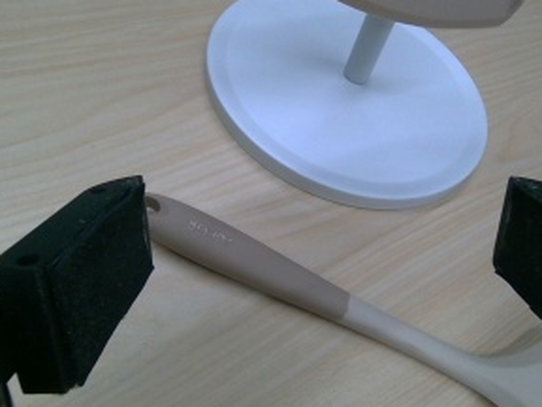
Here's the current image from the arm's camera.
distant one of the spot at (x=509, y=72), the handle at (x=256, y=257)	spot at (x=509, y=72)
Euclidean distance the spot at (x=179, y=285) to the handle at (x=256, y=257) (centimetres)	4
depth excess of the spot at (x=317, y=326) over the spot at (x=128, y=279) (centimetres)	11
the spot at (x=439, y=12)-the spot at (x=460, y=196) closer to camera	spot at (x=439, y=12)
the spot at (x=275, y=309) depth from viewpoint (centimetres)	20
